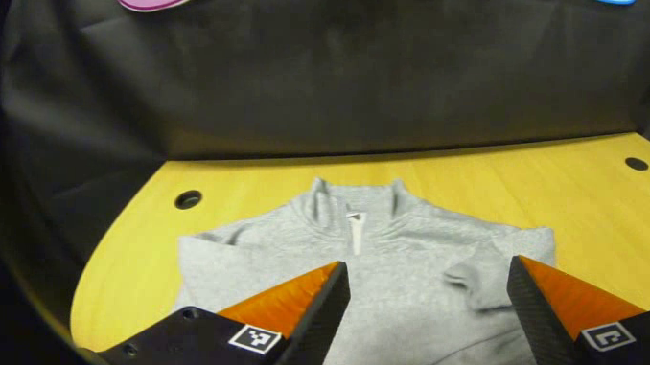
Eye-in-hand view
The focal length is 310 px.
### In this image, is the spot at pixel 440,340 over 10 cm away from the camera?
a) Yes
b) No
a)

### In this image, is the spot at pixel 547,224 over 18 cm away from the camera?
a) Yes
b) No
a)

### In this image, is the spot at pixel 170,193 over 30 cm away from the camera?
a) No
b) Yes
b)

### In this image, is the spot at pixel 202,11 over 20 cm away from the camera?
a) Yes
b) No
a)

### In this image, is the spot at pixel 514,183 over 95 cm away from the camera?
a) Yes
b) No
b)

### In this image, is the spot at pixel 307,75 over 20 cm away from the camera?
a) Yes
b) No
a)

